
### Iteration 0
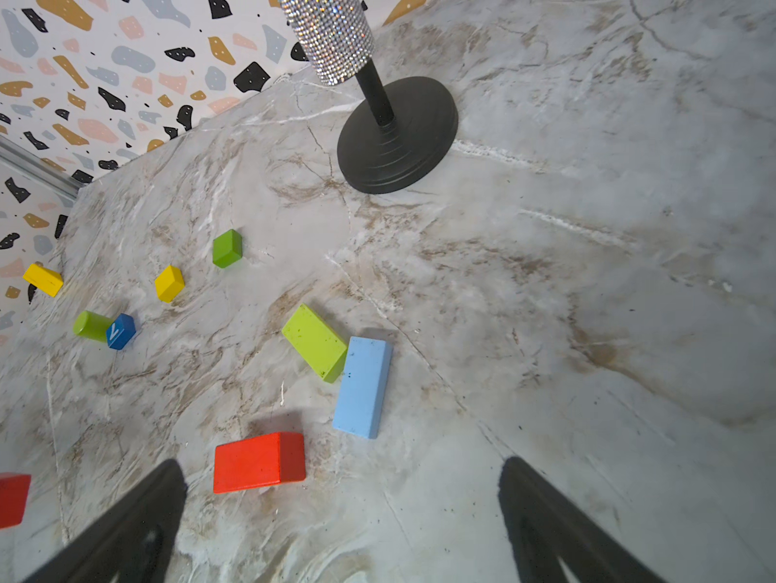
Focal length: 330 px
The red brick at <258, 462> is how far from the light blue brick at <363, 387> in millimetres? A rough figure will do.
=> 85 mm

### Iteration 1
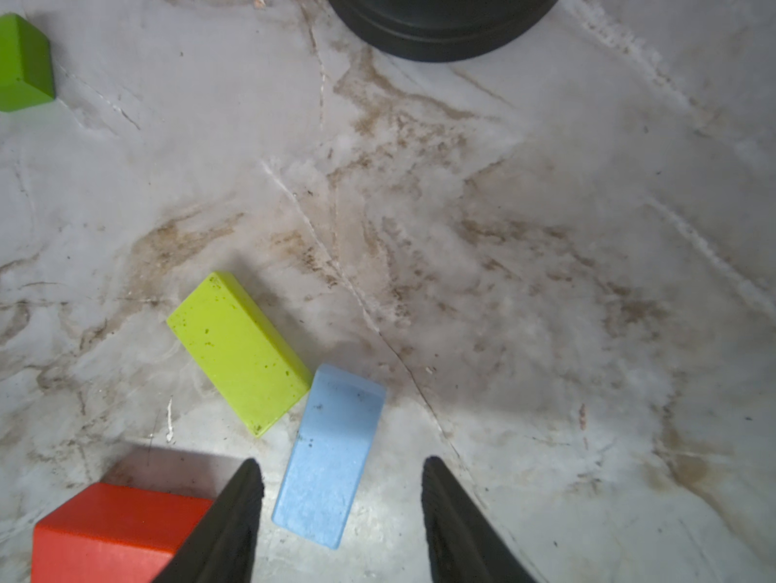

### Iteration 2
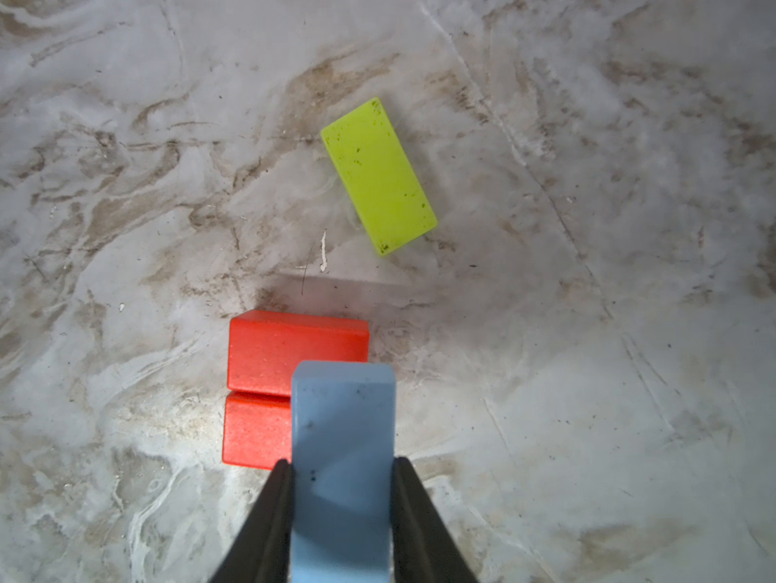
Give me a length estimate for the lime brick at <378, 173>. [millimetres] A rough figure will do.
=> 60 mm
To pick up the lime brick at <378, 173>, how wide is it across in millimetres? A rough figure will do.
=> 30 mm
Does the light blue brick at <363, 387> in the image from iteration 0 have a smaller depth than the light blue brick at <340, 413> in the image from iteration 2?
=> no
